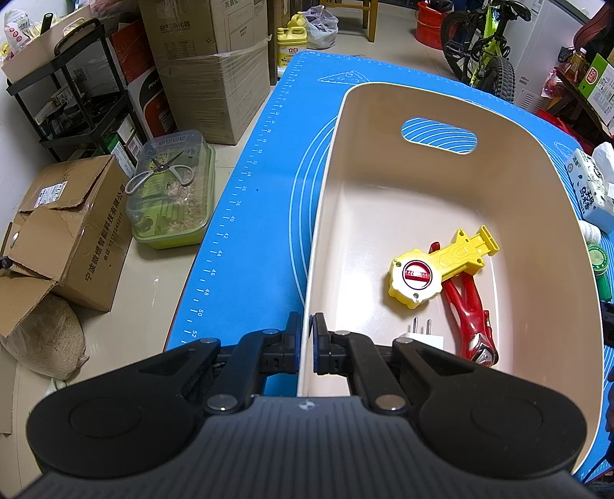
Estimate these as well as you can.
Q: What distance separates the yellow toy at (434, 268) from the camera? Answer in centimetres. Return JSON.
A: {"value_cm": 22.3}
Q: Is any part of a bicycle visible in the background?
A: Yes, part of a bicycle is visible near the top of the photo.
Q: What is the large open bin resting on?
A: The bin is resting on a blue table surface with white markings.
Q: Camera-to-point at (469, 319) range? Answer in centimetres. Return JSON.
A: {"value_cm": 21.2}
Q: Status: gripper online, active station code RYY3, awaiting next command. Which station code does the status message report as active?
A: RYY3
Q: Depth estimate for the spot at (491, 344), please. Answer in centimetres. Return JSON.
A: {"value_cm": 19.6}
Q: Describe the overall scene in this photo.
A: A black gripper reaches over a large beige plastic bin on a blue table, with a few items lying inside the bin, including a yellow object and a red-handled tool. Around the table, the tiled floor holds cardboard boxes, a clear plastic container and a small black rack. A green bicycle is partly visible in the background.
